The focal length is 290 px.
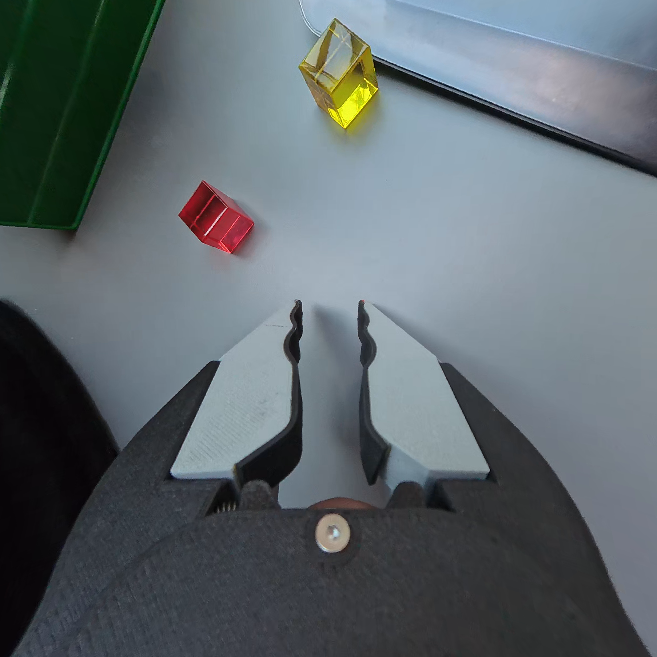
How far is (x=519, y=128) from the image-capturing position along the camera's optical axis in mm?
131

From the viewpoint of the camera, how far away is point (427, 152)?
144 mm

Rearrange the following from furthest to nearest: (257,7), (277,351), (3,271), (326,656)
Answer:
(3,271)
(257,7)
(277,351)
(326,656)

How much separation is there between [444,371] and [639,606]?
139 millimetres

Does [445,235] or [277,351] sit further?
[445,235]

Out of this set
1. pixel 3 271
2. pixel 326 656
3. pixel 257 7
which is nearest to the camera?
pixel 326 656

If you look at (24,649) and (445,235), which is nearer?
(24,649)

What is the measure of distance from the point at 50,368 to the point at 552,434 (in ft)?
1.059

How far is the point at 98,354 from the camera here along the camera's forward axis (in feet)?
0.723

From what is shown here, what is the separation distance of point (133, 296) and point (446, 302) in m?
0.206

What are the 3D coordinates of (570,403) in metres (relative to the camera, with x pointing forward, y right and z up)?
(0.126, 0.105, -0.032)

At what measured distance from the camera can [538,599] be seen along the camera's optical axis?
0.042 meters

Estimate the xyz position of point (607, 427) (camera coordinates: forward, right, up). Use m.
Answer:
(0.121, 0.118, -0.042)

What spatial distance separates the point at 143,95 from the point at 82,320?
0.166 metres

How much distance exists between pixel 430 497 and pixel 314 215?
0.145 meters

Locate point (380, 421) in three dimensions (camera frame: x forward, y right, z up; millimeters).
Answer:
(74, 14, -24)

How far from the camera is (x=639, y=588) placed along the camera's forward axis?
0.387 feet

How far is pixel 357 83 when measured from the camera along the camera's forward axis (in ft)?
0.457

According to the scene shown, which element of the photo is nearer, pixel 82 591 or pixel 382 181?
pixel 82 591

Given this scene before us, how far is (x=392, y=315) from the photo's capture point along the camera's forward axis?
151 millimetres

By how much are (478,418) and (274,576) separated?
0.058 m

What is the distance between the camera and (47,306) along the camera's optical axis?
23.9 centimetres

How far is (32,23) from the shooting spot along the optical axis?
0.536ft
